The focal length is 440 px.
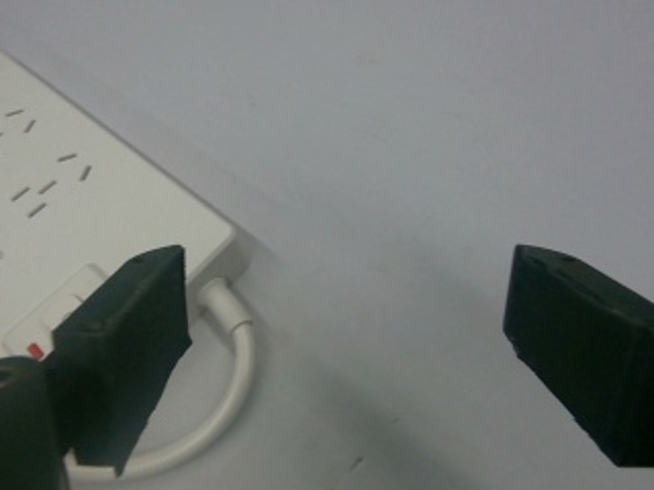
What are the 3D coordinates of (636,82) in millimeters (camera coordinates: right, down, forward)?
(151, -79, 223)

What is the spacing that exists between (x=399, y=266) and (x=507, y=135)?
8.7 cm

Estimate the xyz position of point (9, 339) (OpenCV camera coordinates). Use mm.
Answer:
(-104, 31, 139)

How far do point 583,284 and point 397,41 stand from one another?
20.2 cm

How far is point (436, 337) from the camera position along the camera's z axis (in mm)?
163

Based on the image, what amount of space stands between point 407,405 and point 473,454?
0.03 metres

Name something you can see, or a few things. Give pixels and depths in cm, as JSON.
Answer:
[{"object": "strip", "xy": [5, 192], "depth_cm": 17.0}]

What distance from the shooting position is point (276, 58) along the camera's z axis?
242 mm

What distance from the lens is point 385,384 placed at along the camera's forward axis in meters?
0.15

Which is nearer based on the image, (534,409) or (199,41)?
(534,409)

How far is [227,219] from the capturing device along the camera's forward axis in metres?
0.19

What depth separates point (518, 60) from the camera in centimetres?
23.4

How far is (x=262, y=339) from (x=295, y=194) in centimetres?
6.6

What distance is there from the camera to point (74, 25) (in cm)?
26.3

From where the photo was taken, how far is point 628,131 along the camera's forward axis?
20.8cm

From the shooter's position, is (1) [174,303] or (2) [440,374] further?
(2) [440,374]

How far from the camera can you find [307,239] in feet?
0.60

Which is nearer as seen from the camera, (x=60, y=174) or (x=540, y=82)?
(x=60, y=174)
